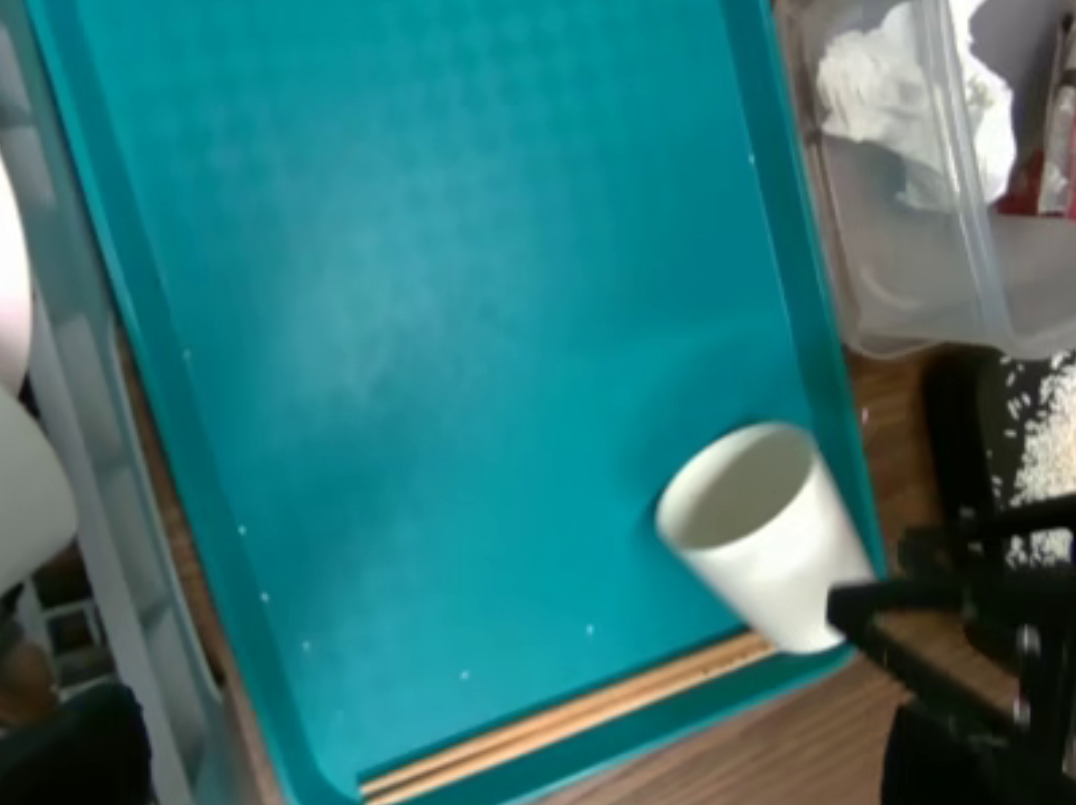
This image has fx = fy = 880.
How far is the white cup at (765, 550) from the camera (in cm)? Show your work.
Actual size ≈ 6.7 cm
Opposite edges: (721, 595), (833, 482)
Size in pixels = √((833 − 721)² + (595 − 482)²) = 159 px
Depth = focal length × actual size / size in pixels = 880 × 6.7 / 159 = 37.1 cm
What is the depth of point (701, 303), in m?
0.415
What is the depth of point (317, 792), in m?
0.374
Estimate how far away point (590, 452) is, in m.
0.405
